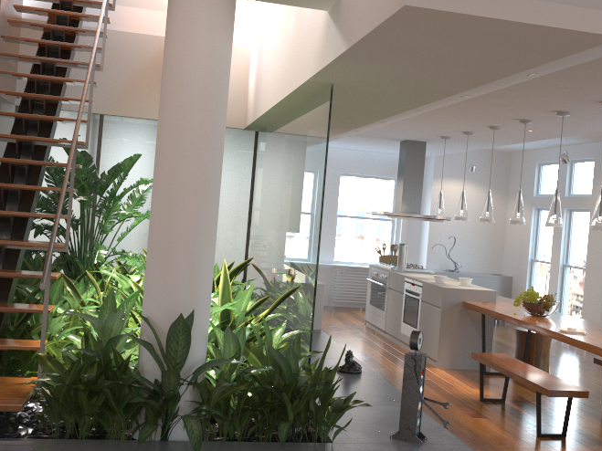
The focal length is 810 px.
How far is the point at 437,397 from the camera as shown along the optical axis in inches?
272

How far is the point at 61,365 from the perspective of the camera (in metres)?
3.93

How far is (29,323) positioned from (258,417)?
1750 mm

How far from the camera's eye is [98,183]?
701 cm

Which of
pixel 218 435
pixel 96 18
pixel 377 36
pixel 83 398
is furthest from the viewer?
pixel 96 18

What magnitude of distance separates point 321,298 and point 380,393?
2.65m

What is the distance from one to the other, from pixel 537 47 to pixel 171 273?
196cm

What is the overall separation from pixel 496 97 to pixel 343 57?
2728 mm

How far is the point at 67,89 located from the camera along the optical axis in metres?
7.88

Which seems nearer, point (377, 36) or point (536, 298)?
point (377, 36)

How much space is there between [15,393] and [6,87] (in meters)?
4.19

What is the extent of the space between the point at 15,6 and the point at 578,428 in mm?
5673

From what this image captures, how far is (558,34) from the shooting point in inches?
121

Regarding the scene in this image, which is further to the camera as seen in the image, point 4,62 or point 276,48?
point 4,62

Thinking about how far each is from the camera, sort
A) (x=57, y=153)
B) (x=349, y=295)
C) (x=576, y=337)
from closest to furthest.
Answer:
(x=576, y=337)
(x=57, y=153)
(x=349, y=295)

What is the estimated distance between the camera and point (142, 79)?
8.00 metres

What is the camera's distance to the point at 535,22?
2954mm

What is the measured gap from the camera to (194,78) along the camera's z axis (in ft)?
12.7

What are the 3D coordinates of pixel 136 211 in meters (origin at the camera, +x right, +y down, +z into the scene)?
(-1.45, -0.13, 7.29)

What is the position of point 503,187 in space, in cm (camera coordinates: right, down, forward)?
(328, -61, 1293)

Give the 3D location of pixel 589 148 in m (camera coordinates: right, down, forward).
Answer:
(3.84, -1.03, 10.55)

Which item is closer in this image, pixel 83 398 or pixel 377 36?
pixel 377 36

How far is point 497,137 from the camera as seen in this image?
9195 millimetres
